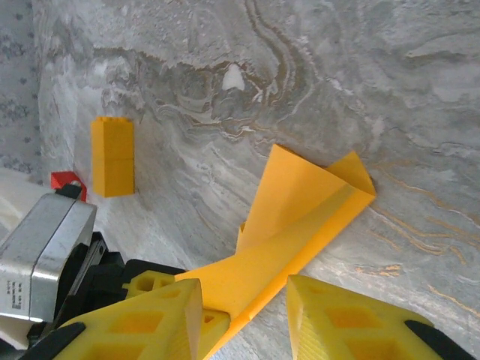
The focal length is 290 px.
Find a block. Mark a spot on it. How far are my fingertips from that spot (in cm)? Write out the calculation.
Where the fingertips would meet: pixel (244, 291), depth ≈ 9.3 cm
Block: pixel (114, 175), depth ≈ 30.1 cm
Forward = object depth − fingertip depth = 30.1 − 9.3 = 20.8 cm
Right of the fingertips ≈ -13.2 cm
Down from the fingertips ≈ -4.0 cm
Total distance = √(forward² + right² + down²) = √(20.8² + (-13.2)² + (-4.0)²) = 25.0 cm
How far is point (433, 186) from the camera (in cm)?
12.7
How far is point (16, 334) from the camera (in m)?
0.142
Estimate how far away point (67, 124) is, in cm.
45.0
